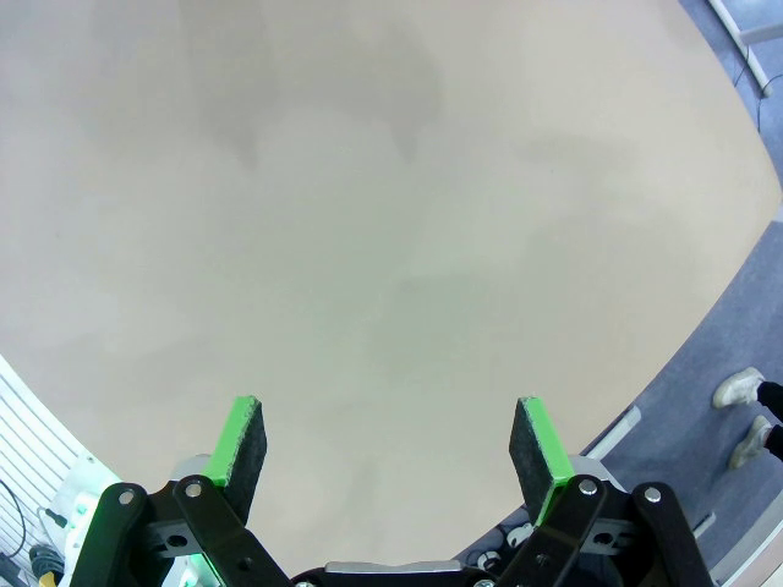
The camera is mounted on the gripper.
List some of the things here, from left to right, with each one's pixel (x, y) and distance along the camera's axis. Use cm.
1. white shoe: [740, 388]; 131.4 cm
2. white shoe: [753, 444]; 141.6 cm

